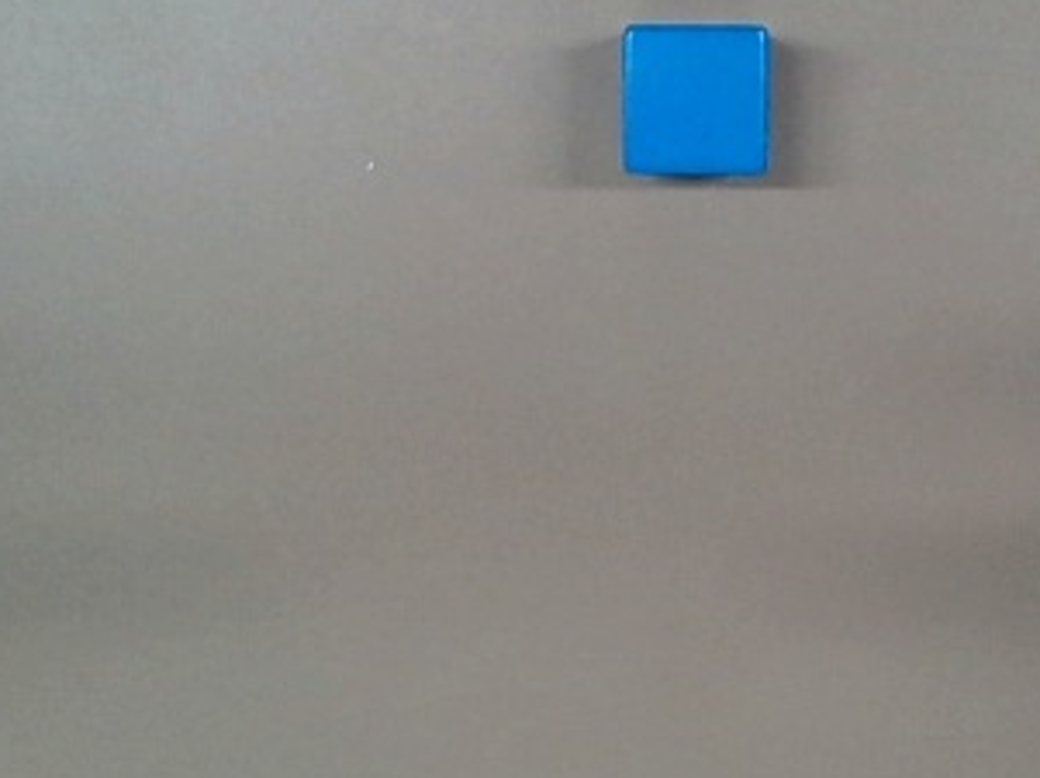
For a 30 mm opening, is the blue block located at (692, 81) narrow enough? no
